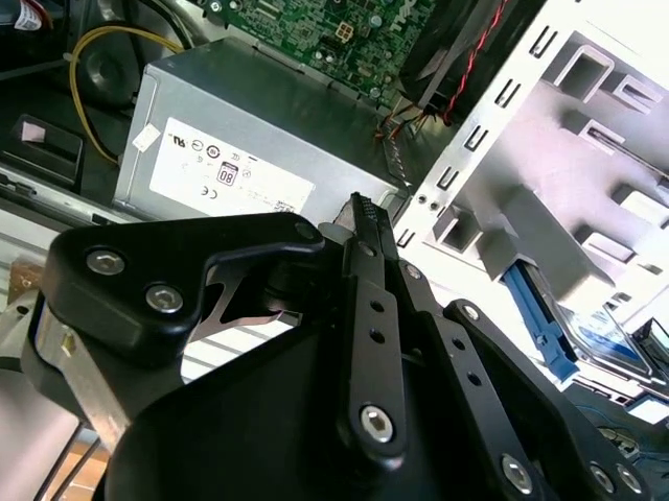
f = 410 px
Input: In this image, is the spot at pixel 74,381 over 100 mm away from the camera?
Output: Nope
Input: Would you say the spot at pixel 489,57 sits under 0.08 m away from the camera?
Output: Nope
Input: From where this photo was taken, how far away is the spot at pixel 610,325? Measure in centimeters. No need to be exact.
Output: About 34 cm
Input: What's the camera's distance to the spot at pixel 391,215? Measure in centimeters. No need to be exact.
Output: About 22 cm
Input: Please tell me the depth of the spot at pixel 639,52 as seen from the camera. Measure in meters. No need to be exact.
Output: About 0.31 m
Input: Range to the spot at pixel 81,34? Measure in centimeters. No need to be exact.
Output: About 31 cm
